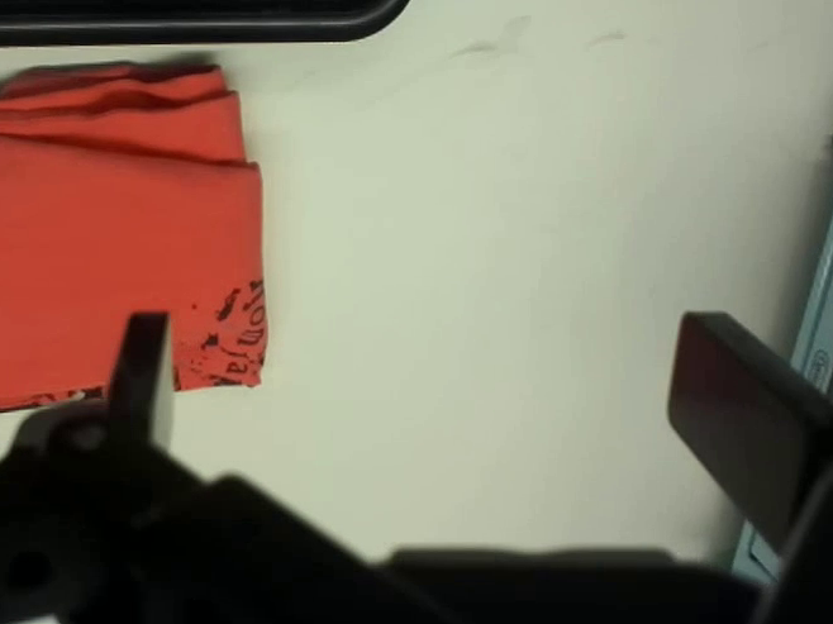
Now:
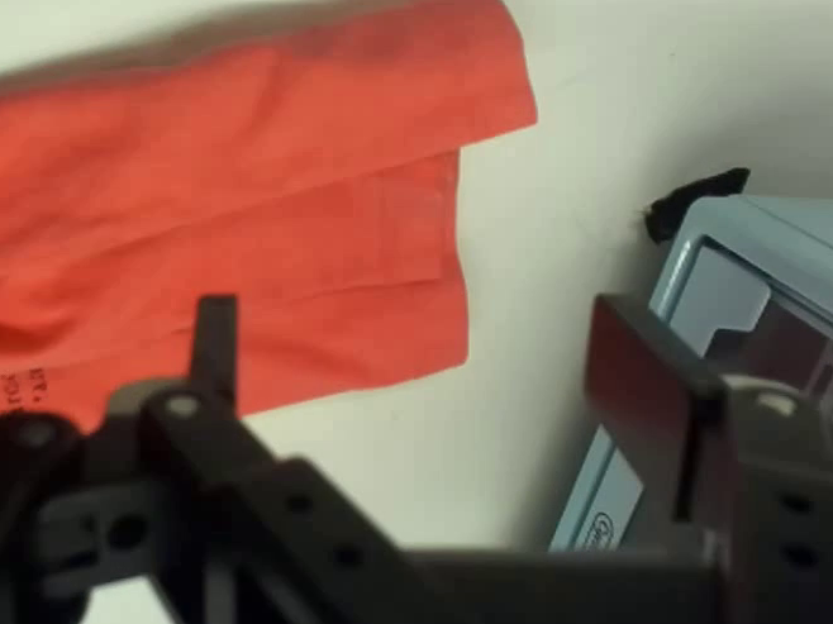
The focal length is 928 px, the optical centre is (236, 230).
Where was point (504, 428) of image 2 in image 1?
[737, 306]
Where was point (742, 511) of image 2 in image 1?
on the gripper
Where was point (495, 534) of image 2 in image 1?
hidden
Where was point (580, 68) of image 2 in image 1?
[770, 33]
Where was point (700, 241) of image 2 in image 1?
out of view
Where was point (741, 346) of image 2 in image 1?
out of view
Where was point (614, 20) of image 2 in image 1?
[792, 0]
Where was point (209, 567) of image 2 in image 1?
on the gripper
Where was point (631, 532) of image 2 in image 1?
out of view
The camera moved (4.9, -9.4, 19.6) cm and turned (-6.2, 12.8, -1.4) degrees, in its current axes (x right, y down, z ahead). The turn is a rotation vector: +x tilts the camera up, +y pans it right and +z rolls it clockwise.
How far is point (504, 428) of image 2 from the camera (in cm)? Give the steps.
Same point in image 1: (737, 306)
Lens distortion: small
Without the rotation = (737, 306) rotated by (6.2, -12.8, 1.4) degrees = (493, 212)
Disparity in y = 212 - 428 = -216 px
Pixels from centre = 212 - 230 = -18 px
Depth = (focal length * move down - pixels from centre * move ahead) / disparity = (928 * (-9.4) - (-18) * 19.6) / (-216) = (-8723.2 - (-352.8)) / (-216) = -8370.4 / (-216) = 38.8 cm
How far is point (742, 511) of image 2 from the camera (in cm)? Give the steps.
Same point in image 1: it moves with the camera, so can't triangulate
Depth: about 9.4 cm
